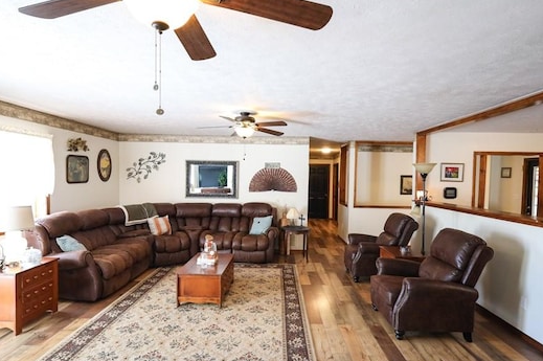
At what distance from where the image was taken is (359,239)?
16.6ft

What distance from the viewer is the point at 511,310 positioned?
3153 millimetres

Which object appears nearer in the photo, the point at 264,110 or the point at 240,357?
the point at 240,357

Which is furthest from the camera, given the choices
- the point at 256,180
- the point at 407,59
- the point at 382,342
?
the point at 256,180

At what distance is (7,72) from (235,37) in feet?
7.06

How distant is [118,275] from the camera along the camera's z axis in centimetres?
381

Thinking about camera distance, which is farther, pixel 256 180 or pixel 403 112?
pixel 256 180

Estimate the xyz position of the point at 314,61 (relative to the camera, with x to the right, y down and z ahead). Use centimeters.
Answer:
(31, -87, 226)

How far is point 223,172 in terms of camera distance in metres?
6.25

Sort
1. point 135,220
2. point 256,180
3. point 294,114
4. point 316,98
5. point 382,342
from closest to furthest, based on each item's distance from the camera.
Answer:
point 382,342
point 316,98
point 294,114
point 135,220
point 256,180

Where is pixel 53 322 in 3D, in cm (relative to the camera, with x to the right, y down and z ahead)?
(-223, 146, 297)

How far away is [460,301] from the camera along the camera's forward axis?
2.81m

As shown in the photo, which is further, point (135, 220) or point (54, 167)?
point (135, 220)

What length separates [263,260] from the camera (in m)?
5.16

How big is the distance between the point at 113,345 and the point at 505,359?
133 inches

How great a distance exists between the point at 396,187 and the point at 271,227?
10.7 ft

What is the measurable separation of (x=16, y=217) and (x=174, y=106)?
1.99 metres

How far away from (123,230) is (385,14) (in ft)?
16.1

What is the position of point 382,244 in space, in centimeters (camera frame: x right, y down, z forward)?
(169, 98, 465)

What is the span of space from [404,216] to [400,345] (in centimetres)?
228

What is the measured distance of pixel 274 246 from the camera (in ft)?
18.6

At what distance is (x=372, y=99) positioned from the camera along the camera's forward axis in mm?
3296

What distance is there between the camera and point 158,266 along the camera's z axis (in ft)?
16.3
